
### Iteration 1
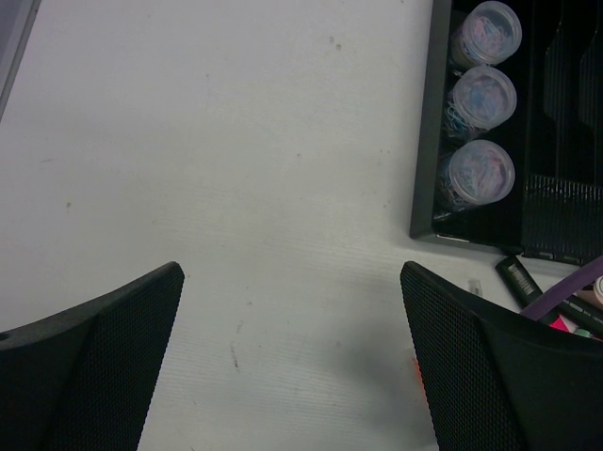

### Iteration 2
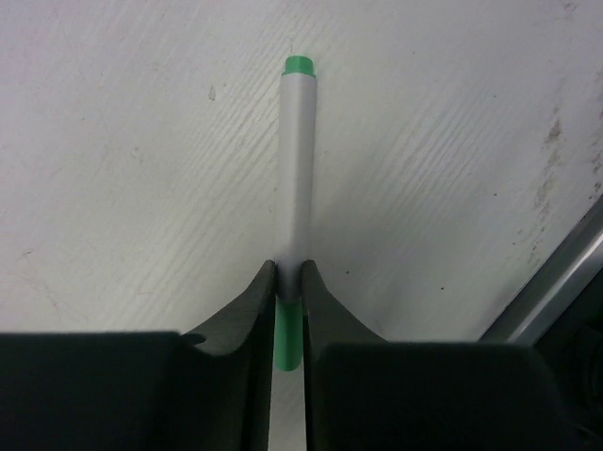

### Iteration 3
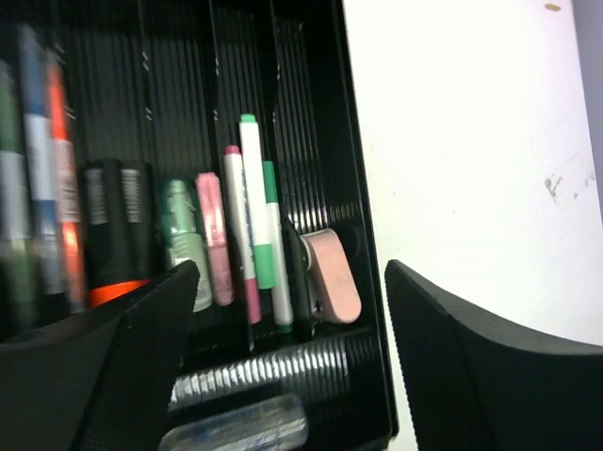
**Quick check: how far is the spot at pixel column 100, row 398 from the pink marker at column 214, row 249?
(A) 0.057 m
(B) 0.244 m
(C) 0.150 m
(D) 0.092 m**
(C)

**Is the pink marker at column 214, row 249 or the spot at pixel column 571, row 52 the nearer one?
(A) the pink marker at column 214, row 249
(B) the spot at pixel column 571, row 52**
(A)

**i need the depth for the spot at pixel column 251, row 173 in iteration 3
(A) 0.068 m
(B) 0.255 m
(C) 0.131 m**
(B)

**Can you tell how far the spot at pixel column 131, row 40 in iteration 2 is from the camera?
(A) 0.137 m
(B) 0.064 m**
(A)

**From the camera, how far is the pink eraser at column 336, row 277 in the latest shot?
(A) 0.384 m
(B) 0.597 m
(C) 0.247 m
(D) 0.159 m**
(C)

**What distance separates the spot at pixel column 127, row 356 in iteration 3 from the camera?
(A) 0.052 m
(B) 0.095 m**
(B)

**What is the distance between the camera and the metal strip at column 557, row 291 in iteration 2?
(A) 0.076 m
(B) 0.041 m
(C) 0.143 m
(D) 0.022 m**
(C)

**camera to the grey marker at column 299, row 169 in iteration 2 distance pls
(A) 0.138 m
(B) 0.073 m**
(A)

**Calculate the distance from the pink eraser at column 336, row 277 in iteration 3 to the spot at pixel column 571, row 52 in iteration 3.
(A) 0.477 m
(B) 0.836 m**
(A)

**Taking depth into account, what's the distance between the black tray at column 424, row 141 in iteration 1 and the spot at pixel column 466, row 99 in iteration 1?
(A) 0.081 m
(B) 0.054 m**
(B)

